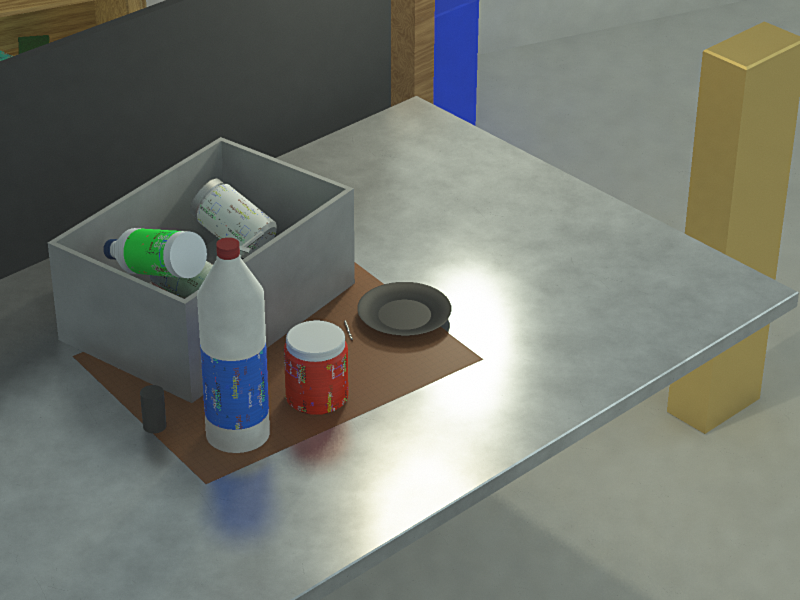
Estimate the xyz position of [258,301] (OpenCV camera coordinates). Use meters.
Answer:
(-0.185, 0.002, 2.602)

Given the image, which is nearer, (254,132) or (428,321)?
(428,321)

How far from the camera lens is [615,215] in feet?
10.59

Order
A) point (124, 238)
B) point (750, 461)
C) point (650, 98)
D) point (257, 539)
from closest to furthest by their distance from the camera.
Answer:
1. point (257, 539)
2. point (124, 238)
3. point (750, 461)
4. point (650, 98)

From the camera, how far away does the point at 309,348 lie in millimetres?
2734

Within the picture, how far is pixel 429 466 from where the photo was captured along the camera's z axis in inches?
105.99

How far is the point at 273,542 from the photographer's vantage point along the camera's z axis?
2.56m

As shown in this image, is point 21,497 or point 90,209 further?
point 90,209

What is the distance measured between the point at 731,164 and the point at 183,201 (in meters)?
1.25

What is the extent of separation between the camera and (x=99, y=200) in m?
3.25

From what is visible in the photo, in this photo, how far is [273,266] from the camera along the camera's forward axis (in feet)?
9.38

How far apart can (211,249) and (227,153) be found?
0.517ft

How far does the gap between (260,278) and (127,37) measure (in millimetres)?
542

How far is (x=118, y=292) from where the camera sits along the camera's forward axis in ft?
9.15

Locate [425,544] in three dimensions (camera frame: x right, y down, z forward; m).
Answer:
(0.050, 0.481, 3.911)

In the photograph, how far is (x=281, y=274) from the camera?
9.459 feet

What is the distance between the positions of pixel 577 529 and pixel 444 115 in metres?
0.94
